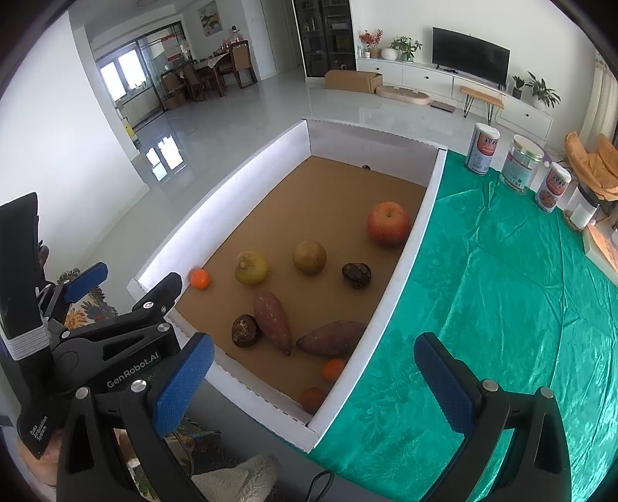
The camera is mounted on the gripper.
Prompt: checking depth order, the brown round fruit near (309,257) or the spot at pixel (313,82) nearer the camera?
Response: brown round fruit near (309,257)

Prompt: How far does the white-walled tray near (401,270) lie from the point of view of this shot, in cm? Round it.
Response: 23

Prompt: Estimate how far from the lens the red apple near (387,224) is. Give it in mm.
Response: 321

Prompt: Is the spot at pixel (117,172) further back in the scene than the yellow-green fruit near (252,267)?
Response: yes

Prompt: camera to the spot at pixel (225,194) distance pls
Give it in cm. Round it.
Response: 35

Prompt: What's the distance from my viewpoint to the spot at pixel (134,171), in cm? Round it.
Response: 135

